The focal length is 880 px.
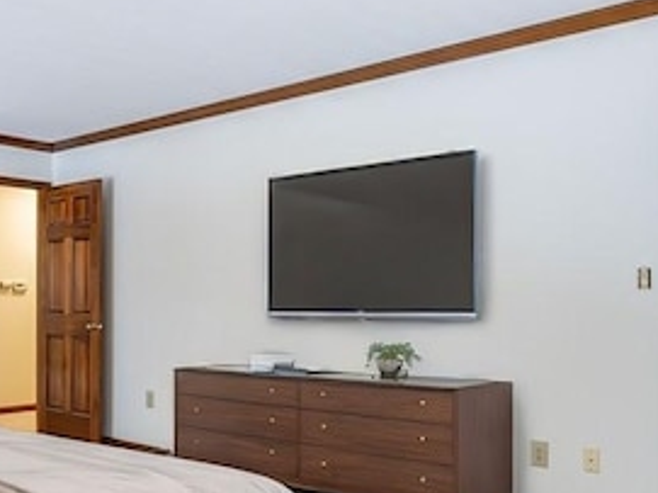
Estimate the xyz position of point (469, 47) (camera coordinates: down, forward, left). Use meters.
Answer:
(-0.96, 4.55, -0.67)

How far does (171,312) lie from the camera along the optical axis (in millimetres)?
5995

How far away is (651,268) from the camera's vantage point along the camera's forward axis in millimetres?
3957

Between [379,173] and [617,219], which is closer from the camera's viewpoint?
[617,219]

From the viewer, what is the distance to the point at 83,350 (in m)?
6.32

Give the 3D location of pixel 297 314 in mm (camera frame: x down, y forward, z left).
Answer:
(406, 5198, 193)

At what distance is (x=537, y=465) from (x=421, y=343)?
34.0 inches

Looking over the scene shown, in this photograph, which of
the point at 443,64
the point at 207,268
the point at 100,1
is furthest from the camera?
the point at 207,268

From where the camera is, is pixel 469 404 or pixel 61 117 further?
pixel 61 117

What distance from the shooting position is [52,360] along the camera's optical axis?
6.57 m

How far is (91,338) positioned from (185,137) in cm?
163

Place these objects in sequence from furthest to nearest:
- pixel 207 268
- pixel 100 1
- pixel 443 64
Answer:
pixel 207 268 > pixel 443 64 > pixel 100 1

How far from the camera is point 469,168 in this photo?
447 cm

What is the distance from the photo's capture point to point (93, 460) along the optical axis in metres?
2.53

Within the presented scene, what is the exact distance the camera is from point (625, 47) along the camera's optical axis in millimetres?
4119

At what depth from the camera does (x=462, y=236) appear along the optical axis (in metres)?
4.47

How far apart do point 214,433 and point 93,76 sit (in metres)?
2.14

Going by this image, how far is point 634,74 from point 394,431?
6.17 ft

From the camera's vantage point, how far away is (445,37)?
4.49 meters

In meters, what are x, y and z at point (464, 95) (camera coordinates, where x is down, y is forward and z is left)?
(-0.74, 4.61, -0.66)

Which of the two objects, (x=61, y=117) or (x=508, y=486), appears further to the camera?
(x=61, y=117)

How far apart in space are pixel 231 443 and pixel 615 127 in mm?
2497

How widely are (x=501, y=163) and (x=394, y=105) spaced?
0.73 metres
